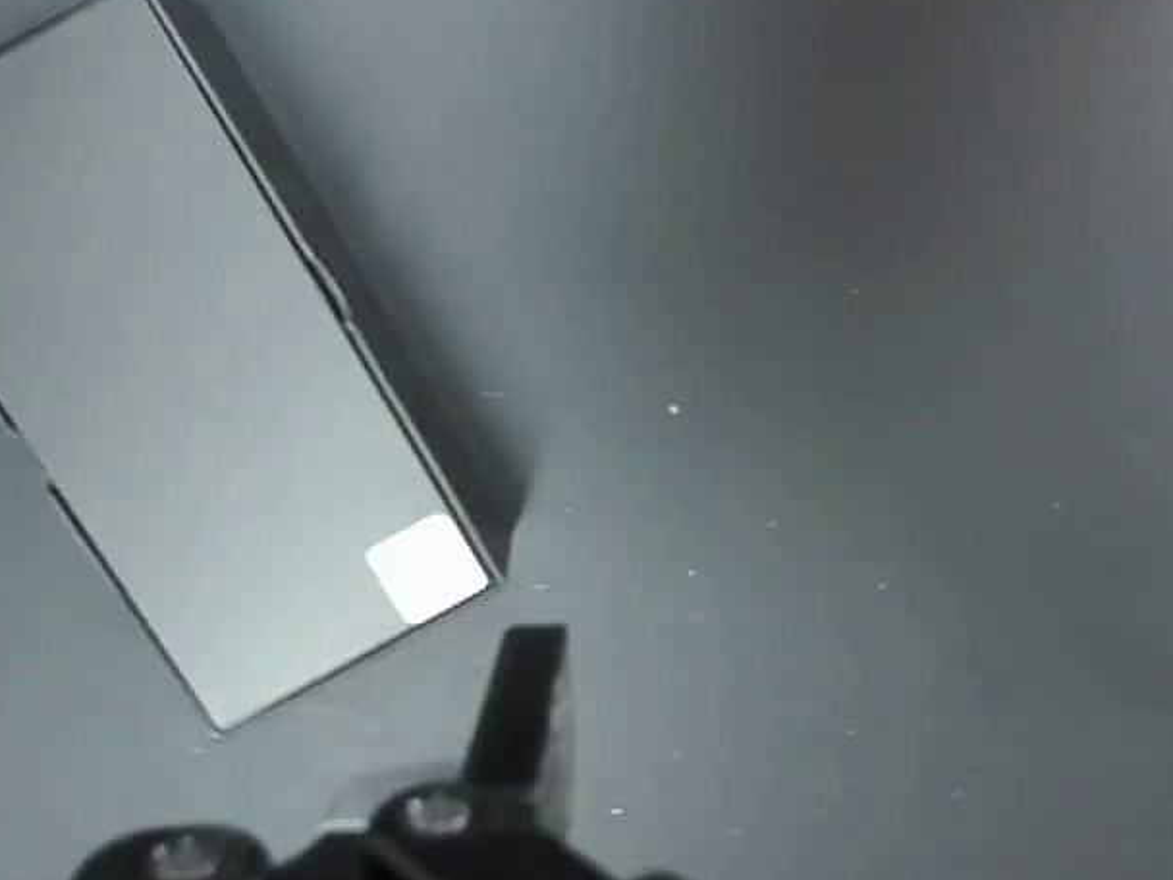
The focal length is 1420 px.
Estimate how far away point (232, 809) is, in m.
0.52
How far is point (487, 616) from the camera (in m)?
0.51
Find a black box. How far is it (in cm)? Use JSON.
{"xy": [136, 296], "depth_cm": 39.8}
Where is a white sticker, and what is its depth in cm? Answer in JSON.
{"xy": [427, 570], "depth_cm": 42.6}
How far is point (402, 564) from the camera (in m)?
0.42
